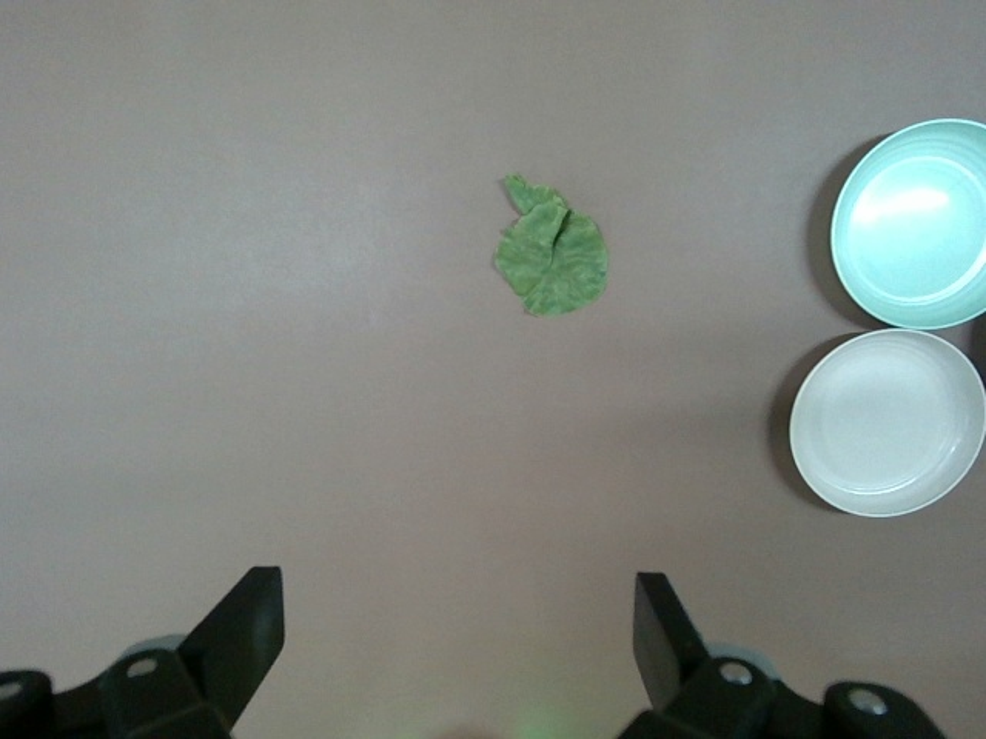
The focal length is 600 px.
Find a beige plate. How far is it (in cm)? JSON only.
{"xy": [889, 421], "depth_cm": 62.1}
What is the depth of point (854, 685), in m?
0.098
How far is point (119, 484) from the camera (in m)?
0.659
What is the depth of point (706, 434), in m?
0.635
